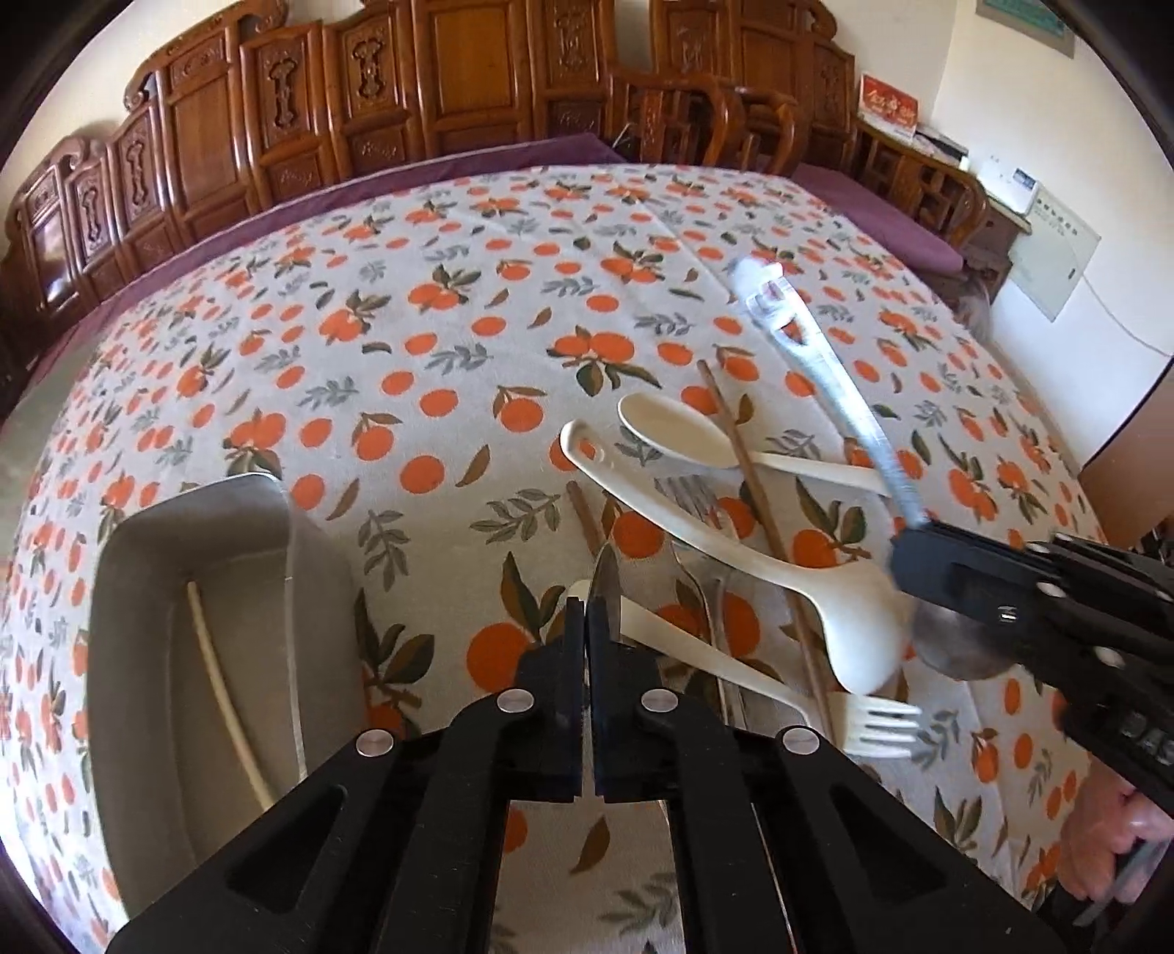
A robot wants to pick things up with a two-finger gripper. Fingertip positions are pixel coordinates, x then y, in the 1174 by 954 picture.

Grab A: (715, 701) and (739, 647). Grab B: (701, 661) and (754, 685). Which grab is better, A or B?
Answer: A

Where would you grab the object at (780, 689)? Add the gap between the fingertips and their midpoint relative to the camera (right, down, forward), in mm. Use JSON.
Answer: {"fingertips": [[699, 705], [732, 633]], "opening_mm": 31, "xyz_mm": [49, 63, 156]}

